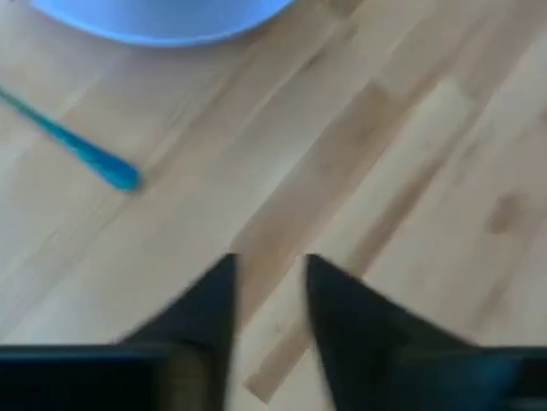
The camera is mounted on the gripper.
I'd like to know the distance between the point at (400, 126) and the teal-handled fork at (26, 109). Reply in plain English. The distance of the point at (400, 126) from the teal-handled fork at (26, 109) is about 26 centimetres.
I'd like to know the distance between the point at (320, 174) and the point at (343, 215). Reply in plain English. The distance of the point at (320, 174) from the point at (343, 215) is about 3 centimetres.
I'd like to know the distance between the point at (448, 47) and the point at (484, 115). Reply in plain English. The distance of the point at (448, 47) from the point at (484, 115) is about 6 centimetres.
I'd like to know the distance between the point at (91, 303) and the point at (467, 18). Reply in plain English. The distance of the point at (91, 303) from the point at (467, 18) is about 36 centimetres.
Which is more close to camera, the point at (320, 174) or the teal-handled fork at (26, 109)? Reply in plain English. Between the point at (320, 174) and the teal-handled fork at (26, 109), the one closer to the camera is the teal-handled fork at (26, 109).
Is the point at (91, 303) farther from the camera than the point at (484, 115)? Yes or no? no
